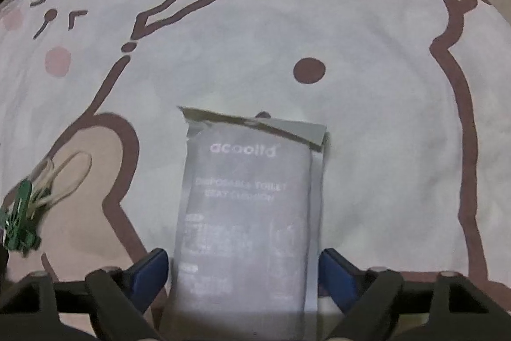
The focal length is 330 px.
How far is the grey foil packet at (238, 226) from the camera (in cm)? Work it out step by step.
Real span ~ 6.3 cm
Edge pixels: (177, 222), (320, 233)
Span in pixels = sqrt((320 - 177)**2 + (233 - 222)**2) = 143 px
Distance = focal length * real span / span in pixels = 330 * 6.3 / 143 = 14.5 cm
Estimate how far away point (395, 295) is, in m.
0.076
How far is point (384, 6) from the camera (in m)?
0.196
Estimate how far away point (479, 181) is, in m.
0.147
